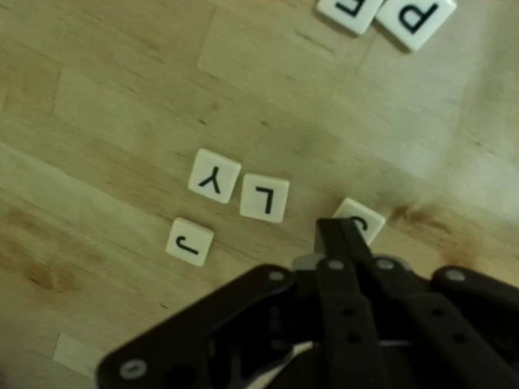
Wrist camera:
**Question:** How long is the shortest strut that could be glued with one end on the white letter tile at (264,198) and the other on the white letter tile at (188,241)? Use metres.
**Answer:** 0.02

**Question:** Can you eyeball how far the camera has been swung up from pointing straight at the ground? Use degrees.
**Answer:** 24

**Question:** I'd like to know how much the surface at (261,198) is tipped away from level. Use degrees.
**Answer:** 1

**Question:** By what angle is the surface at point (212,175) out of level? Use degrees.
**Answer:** 1

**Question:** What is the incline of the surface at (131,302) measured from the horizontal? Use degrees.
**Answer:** 0

